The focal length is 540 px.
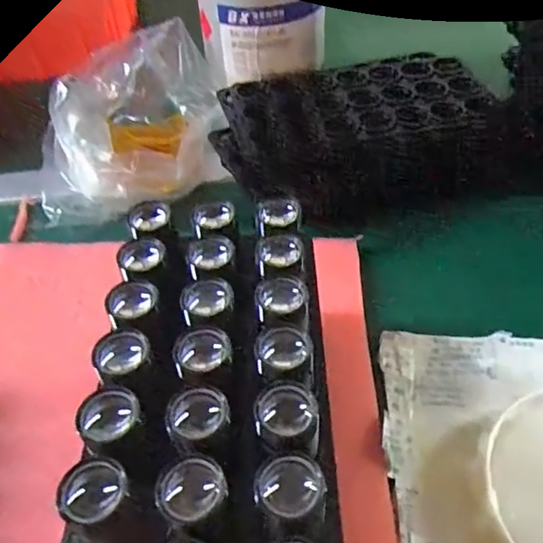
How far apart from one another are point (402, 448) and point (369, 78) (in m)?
0.28

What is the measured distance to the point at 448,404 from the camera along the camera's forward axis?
31.5 cm

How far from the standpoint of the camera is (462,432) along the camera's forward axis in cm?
30.5

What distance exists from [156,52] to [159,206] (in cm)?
26.8

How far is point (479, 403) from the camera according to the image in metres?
0.32

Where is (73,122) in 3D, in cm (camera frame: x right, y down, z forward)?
(-15.3, -11.5, 41.6)

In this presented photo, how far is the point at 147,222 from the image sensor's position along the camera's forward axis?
26.3cm

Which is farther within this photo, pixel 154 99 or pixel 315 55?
pixel 154 99

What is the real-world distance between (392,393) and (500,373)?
7.0cm

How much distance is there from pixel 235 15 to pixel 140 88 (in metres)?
0.13

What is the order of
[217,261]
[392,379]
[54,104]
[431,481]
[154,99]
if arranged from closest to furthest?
[217,261]
[431,481]
[392,379]
[54,104]
[154,99]

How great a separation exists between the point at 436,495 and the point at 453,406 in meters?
0.06

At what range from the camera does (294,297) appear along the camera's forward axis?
22.7 cm

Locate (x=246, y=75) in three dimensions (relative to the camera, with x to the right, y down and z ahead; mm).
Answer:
(-21, -164, 451)

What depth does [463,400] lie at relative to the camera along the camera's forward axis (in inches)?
12.50

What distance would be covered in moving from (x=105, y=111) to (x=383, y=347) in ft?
0.93

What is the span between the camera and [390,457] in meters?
0.28

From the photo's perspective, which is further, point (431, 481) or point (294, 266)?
point (431, 481)

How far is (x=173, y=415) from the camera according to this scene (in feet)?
0.64

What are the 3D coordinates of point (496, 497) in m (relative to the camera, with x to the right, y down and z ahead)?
(0.109, 0.110, 0.261)

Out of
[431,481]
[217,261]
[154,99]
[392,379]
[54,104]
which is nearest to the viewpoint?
[217,261]

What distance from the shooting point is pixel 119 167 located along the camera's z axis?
0.38 m

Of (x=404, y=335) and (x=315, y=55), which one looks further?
(x=315, y=55)
